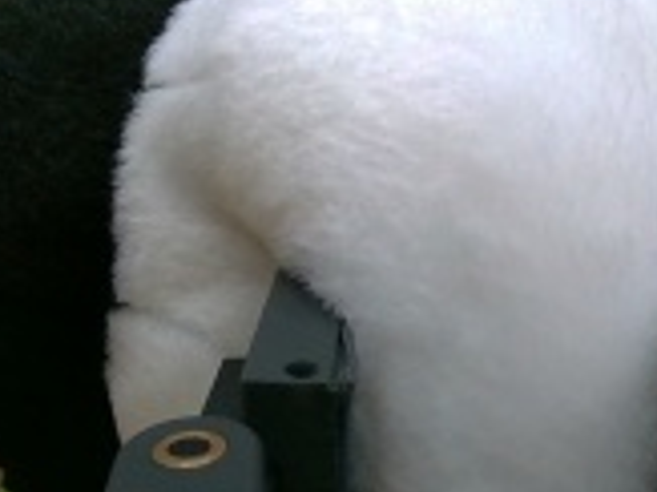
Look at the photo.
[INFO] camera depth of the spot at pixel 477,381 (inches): 3.4
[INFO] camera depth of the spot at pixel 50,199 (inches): 4.3
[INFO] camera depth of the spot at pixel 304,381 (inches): 3.0
